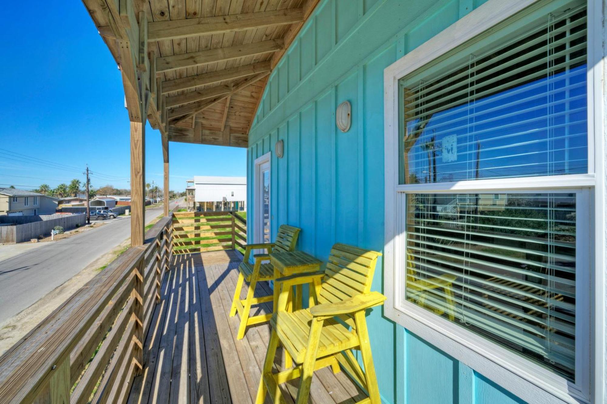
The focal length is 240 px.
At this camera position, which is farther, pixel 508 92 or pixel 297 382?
pixel 297 382

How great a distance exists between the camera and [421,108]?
1.42 meters

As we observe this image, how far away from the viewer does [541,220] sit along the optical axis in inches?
37.0

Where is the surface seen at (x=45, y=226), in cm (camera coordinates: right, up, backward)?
(-2384, -225, -2250)

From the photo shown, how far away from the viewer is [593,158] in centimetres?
79

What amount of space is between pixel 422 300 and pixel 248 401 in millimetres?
1373

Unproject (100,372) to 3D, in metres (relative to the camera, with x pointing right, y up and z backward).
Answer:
(-1.08, -0.91, -1.29)

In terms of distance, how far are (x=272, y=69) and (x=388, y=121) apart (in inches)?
120

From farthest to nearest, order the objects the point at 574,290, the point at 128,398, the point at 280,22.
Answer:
the point at 280,22 > the point at 128,398 > the point at 574,290

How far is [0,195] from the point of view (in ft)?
86.8

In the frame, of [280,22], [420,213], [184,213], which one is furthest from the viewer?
[184,213]

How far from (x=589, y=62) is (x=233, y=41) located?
3.32 meters

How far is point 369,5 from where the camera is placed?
1814 mm

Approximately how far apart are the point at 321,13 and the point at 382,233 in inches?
92.6

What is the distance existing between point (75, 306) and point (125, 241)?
69.1 feet

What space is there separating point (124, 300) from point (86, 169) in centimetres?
4127

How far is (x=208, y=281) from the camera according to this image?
161 inches

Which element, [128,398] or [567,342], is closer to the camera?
[567,342]

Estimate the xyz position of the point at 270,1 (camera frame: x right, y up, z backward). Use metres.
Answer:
(-0.35, 2.13, -2.58)

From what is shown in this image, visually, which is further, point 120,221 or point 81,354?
point 120,221

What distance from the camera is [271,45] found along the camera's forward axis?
3381mm

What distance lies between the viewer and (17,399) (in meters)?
0.58

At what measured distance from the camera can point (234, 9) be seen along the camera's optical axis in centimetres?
248
